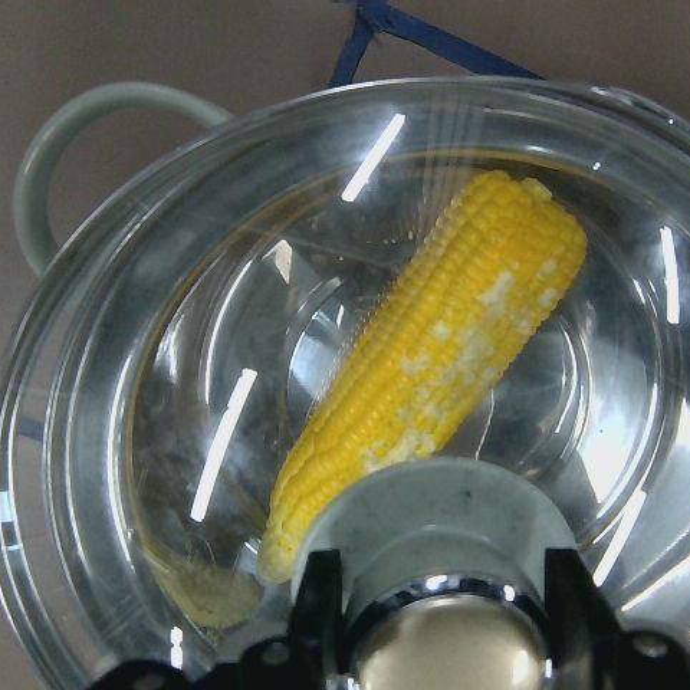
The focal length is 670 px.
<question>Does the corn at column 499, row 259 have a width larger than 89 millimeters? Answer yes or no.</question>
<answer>No</answer>
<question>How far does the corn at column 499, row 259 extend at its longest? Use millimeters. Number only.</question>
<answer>171</answer>
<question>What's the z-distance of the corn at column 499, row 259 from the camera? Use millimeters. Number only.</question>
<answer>216</answer>
